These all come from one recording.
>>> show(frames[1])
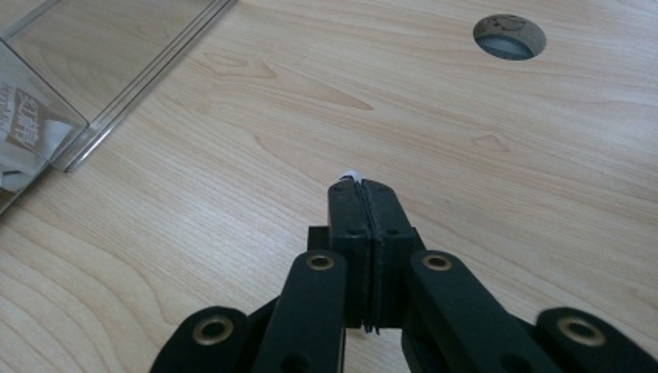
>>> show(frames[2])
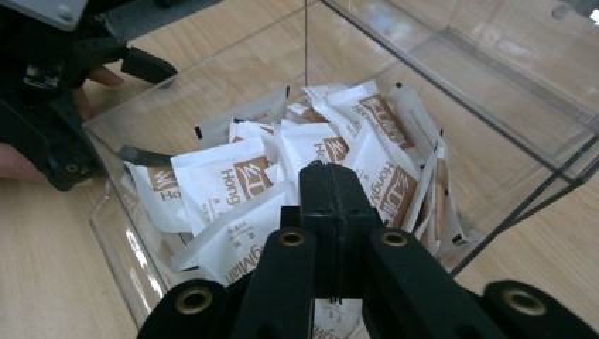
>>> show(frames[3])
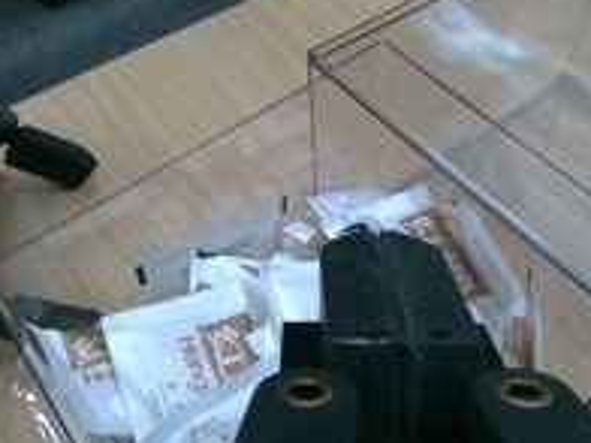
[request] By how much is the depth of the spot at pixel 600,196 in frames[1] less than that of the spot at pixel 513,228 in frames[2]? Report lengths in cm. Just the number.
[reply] 3.2
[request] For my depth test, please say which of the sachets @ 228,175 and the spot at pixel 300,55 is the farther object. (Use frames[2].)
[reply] spot at pixel 300,55
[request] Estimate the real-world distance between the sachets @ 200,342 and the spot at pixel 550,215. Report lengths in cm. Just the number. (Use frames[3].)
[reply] 12.2
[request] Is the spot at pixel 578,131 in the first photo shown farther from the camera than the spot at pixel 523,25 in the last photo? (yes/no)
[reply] No
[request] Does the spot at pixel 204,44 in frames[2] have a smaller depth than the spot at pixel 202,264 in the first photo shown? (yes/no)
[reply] No
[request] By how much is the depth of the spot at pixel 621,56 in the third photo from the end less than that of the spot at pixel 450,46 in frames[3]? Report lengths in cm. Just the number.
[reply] 7.1
